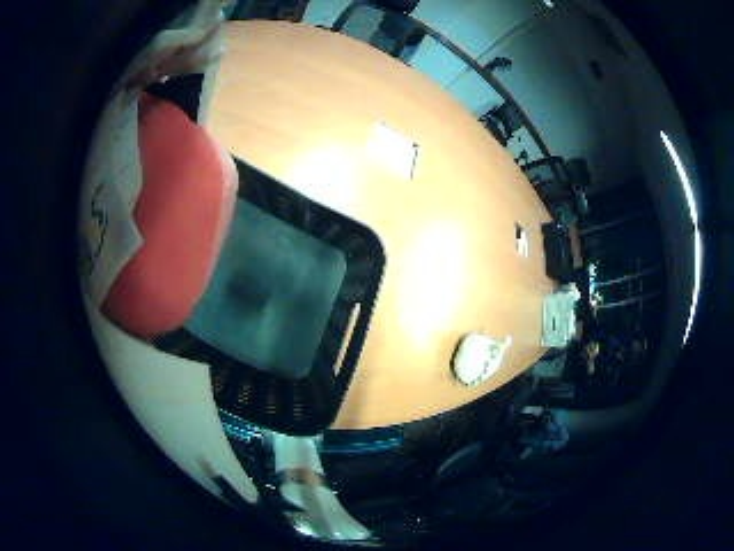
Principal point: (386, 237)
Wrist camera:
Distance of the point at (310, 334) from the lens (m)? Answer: roughly 0.264 metres
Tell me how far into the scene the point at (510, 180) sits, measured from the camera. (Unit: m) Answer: roughly 0.855 metres
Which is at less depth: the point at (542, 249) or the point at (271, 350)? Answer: the point at (271, 350)
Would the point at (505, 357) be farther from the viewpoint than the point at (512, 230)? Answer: no
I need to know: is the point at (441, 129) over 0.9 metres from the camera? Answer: no
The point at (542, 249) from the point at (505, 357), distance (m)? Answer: roughly 0.837 metres
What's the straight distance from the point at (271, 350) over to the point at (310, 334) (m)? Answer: roughly 0.079 metres
